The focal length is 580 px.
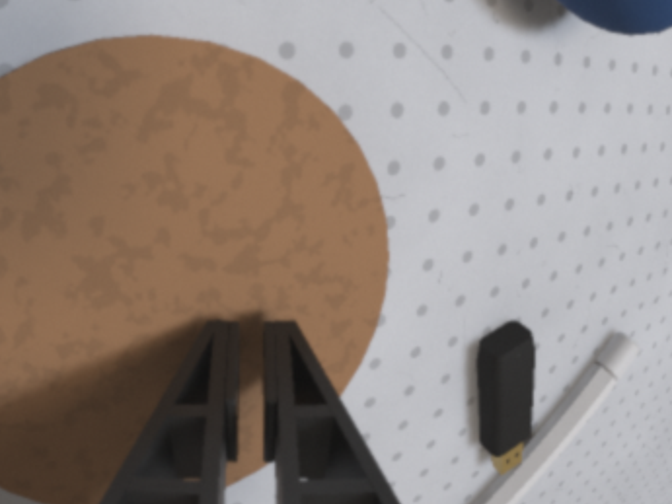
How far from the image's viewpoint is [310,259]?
0.104m

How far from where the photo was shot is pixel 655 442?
253mm

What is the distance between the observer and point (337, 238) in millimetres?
105

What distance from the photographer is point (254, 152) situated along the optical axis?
0.298 ft

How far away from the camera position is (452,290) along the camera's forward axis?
131 mm

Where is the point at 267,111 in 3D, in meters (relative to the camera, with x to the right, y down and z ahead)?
(-0.010, -0.022, 0.089)

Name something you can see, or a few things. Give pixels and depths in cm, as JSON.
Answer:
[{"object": "plug", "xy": [505, 392], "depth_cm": 14.1}, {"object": "pencil", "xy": [536, 454], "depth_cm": 17.2}, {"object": "coaster", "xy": [119, 253], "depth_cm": 8.6}]

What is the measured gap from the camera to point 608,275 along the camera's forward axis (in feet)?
0.537

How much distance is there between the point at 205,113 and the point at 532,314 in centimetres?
10.6

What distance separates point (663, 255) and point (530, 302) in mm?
70

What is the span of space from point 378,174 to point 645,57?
0.299 feet

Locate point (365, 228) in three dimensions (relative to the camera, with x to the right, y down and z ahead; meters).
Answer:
(0.005, -0.004, 0.107)

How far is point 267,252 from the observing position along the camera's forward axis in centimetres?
9.9

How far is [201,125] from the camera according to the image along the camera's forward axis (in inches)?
3.34
